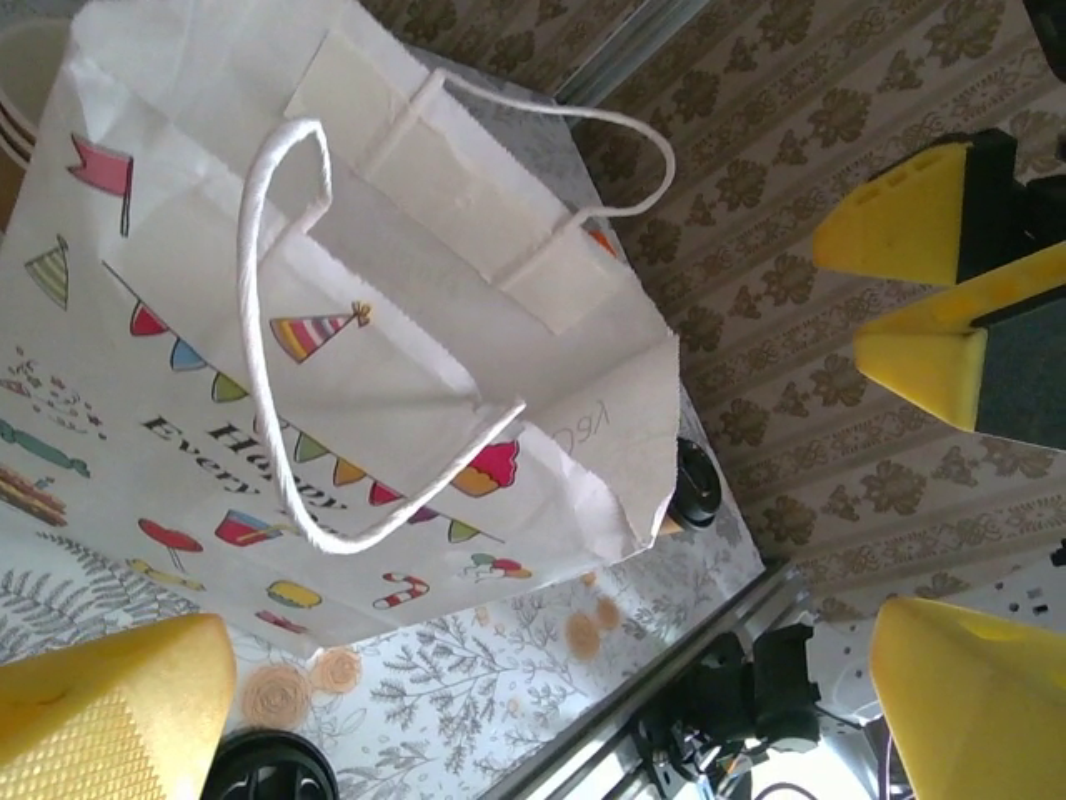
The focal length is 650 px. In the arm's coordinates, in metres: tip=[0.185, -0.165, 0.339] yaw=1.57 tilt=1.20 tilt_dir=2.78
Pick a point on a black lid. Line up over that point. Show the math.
Black lid: pixel (260, 765)
Spot straight below the gripper: (69, 786)
Error right in the picture ≈ 0.081 m
Error up in the picture ≈ 0.012 m
Picture right, in the arm's axes = (cos(yaw), sin(yaw)) = (cos(1.57), sin(1.57)) = (0.001, 1.000)
Picture up, in the arm's axes = (-sin(yaw), cos(yaw)) = (-1.000, 0.001)
Move = error right * picture right + error up * picture up = 0.081 * (0.001, 1.000) + 0.012 * (-1.000, 0.001) = (-0.012, 0.081) m
Target = tip + move = (0.185, -0.165) + (-0.012, 0.081) = (0.173, -0.084) m
Distance to move = sqrt((-0.012)^2 + 0.081^2) = 0.082 m
Already lined up (within 0.02 m)? 0.082 >= 0.02, so no
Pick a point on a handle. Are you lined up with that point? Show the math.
Handle: pixel (460, 462)
Spot straight below the gripper: (69, 786)
Error right in the picture ≈ 0.030 m
Error up in the picture ≈ 0.071 m
Picture right, in the arm's axes = (cos(yaw), sin(yaw)) = (cos(1.57), sin(1.57)) = (0.001, 1.000)
Picture up, in the arm's axes = (-sin(yaw), cos(yaw)) = (-1.000, 0.001)
Move = error right * picture right + error up * picture up = 0.030 * (0.001, 1.000) + 0.071 * (-1.000, 0.001) = (-0.071, 0.030) m
Target = tip + move = (0.185, -0.165) + (-0.071, 0.030) = (0.114, -0.135) m
Distance to move = sqrt((-0.071)^2 + 0.030^2) = 0.077 m
Lined up (within 0.02 m)? 0.077 >= 0.02, so no
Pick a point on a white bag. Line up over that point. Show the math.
White bag: pixel (145, 445)
Spot straight below the gripper: (69, 786)
Error right in the picture ≈ -0.039 m, after correcting for the viewing angle (in raw pixels, the point is right of the landing spot)
Error up in the picture ≈ 0.095 m
Picture right, in the arm's axes = (cos(yaw), sin(yaw)) = (cos(1.57), sin(1.57)) = (0.001, 1.000)
Picture up, in the arm's axes = (-sin(yaw), cos(yaw)) = (-1.000, 0.001)
Move = error right * picture right + error up * picture up = -0.039 * (0.001, 1.000) + 0.095 * (-1.000, 0.001) = (-0.095, -0.039) m
Target = tip + move = (0.185, -0.165) + (-0.095, -0.039) = (0.090, -0.204) m
Distance to move = sqrt((-0.095)^2 + (-0.039)^2) = 0.103 m
Already lined up (within 0.02 m)? 0.103 >= 0.02, so no
